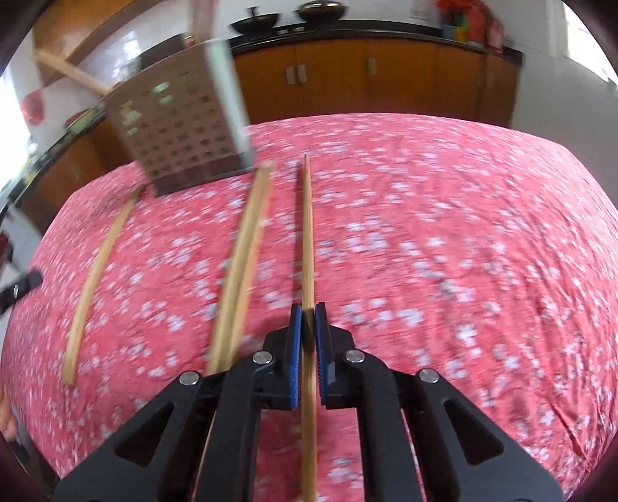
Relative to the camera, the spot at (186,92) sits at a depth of 154 millimetres.
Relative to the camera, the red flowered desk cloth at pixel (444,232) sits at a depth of 155 millimetres.
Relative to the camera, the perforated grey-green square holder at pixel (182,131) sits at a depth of 186 millimetres.
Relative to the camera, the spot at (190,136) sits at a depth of 193 millimetres.
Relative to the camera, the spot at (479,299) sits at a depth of 119 millimetres.
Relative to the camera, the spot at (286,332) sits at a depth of 93 millimetres.
